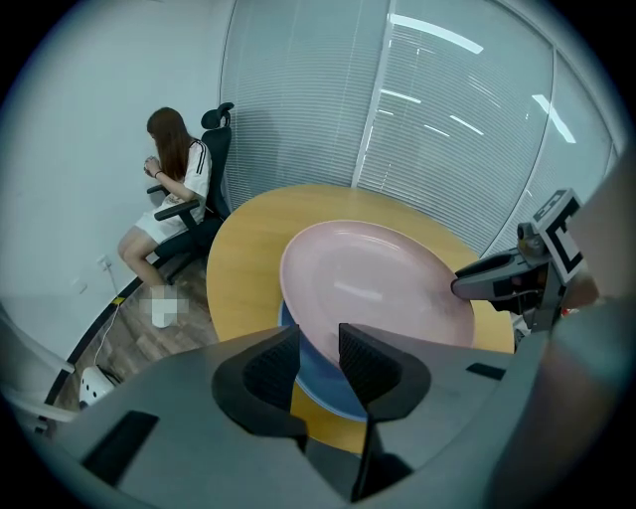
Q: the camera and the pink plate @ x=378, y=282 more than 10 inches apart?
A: nope
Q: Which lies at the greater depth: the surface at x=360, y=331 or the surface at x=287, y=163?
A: the surface at x=287, y=163
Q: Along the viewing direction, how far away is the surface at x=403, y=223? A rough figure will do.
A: Roughly 23 inches.
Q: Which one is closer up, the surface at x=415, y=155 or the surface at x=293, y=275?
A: The surface at x=293, y=275 is closest.
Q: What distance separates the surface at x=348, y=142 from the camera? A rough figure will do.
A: That's 30 inches.
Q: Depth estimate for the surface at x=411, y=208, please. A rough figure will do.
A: That's 31 inches.
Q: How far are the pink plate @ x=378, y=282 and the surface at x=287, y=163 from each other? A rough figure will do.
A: Estimated: 41 inches.
